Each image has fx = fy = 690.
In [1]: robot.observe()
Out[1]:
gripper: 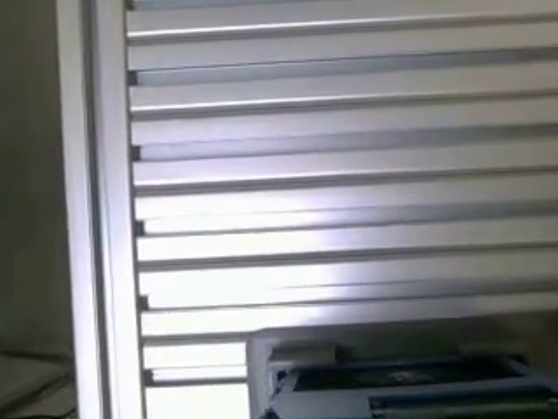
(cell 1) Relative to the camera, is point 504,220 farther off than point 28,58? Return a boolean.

False

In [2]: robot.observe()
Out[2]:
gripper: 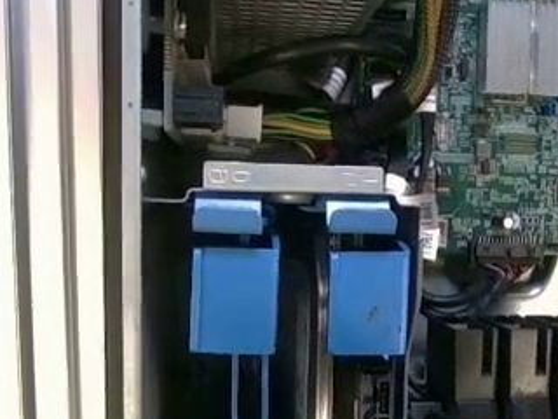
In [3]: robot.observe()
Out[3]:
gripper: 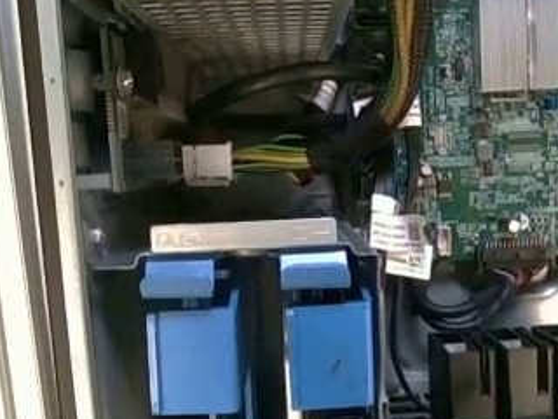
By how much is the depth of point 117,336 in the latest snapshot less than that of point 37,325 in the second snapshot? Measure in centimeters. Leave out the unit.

16.0

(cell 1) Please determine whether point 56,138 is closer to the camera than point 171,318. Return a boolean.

False

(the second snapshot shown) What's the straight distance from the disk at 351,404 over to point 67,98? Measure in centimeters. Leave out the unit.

21.2

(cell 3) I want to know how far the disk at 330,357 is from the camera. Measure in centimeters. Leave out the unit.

16.7

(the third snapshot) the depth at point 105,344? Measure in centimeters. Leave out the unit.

16.1

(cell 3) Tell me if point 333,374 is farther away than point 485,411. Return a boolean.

False

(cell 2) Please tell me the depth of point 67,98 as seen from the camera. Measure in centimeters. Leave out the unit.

32.5

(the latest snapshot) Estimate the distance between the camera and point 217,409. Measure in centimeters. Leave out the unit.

16.8

